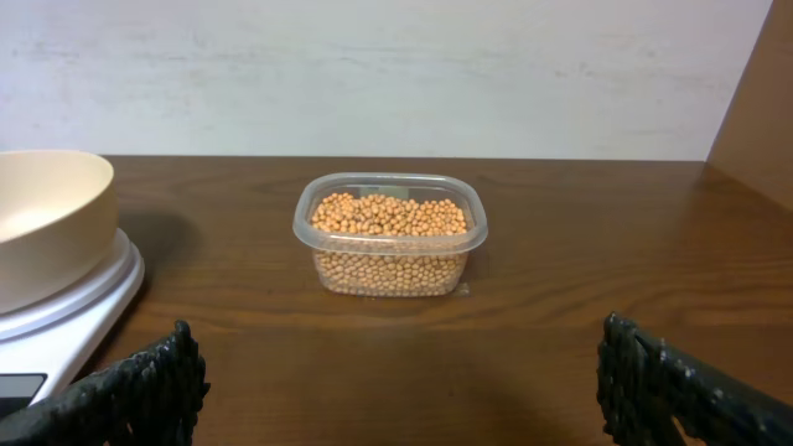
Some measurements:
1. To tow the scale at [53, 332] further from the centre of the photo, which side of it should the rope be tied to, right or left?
left
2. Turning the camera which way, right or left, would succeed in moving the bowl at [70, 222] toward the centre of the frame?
left
